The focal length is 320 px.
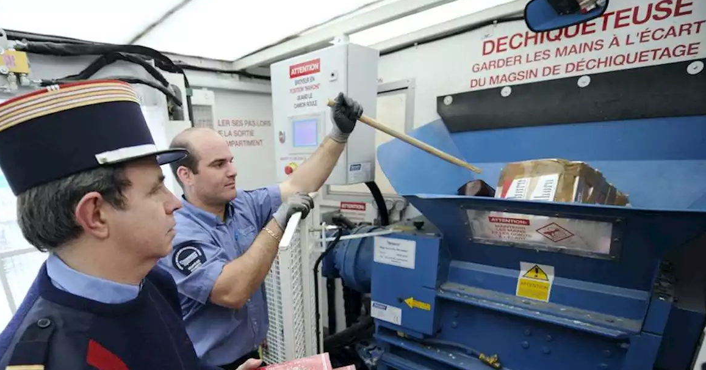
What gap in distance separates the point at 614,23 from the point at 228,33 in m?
1.95

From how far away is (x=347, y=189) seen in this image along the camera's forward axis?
244cm

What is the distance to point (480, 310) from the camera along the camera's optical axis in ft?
4.37

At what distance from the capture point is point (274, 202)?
153 centimetres

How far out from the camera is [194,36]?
6.24 ft

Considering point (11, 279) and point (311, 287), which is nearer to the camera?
point (311, 287)

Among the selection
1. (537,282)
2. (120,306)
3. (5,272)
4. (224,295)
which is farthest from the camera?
(5,272)

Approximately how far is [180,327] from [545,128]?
1596mm

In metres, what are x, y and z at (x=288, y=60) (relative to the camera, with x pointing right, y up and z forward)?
(-0.35, 0.68, 1.76)

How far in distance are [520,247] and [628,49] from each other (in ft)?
3.40

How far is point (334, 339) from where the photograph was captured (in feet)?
6.77

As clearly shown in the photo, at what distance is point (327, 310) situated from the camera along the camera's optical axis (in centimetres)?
261

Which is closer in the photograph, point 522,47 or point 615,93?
point 615,93

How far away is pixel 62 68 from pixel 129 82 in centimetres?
28

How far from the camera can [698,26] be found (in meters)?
1.32

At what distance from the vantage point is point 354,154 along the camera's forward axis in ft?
5.80

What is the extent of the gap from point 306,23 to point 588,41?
1.41 meters

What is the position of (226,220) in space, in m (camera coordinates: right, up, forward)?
(-0.53, -0.15, 1.34)

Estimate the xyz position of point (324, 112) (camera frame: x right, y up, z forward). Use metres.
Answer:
(-0.15, 0.38, 1.69)

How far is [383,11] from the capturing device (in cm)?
164

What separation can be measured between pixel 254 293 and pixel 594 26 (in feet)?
6.09

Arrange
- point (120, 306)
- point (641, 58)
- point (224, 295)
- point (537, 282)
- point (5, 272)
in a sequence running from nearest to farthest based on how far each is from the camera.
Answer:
1. point (120, 306)
2. point (224, 295)
3. point (537, 282)
4. point (641, 58)
5. point (5, 272)

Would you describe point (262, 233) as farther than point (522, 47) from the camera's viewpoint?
No
